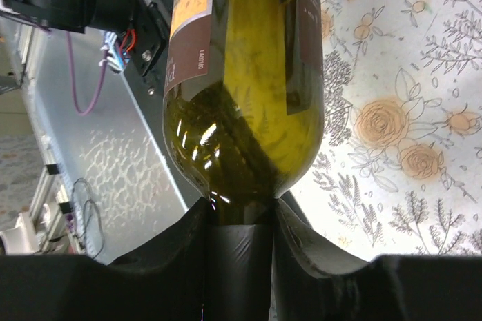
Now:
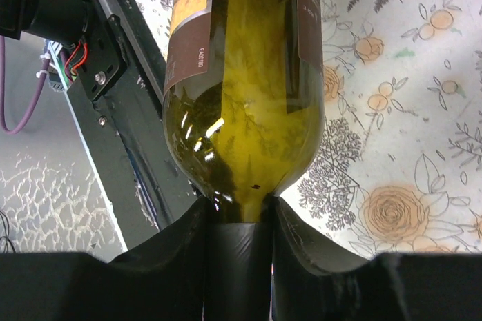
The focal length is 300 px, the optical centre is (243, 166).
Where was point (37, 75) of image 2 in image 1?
[100, 64]
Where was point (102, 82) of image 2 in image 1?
[148, 59]
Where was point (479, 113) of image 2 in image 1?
[444, 24]
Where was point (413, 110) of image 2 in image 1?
[391, 33]
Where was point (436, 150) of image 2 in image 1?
[411, 63]
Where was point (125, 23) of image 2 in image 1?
[162, 8]
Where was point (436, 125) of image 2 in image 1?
[410, 41]
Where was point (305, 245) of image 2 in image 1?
on the gripper
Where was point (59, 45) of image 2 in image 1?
[114, 35]
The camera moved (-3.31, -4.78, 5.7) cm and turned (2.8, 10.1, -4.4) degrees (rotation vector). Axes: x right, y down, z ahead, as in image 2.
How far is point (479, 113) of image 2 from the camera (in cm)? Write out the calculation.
Match in image 1: (444, 24)
Lens distortion: small
With the camera's turn undone = (444, 24) rotated by (-2.8, -10.1, 4.4) degrees = (380, 66)
Shift in x = 380 - 479 = -99 px
Pixels from centre = 380 - 243 = 137 px
Depth = (focal length * move right - pixels from centre * move ahead) / shift = (300 * (-3.31) - 137 * 5.7) / (-99) = (-993 - 780.9) / (-99) = -1773.9 / (-99) = 17.9 cm
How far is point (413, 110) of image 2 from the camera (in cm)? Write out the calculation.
Match in image 1: (391, 33)
Lens distortion: small
With the camera's turn undone = (391, 33) rotated by (-2.8, -10.1, 4.4) degrees = (336, 67)
Shift in x = 336 - 413 = -77 px
Pixels from centre = 336 - 243 = 93 px
Depth = (focal length * move right - pixels from centre * move ahead) / shift = (300 * (-3.31) - 93 * 5.7) / (-77) = (-993 - 530.1) / (-77) = -1523.1 / (-77) = 19.8 cm
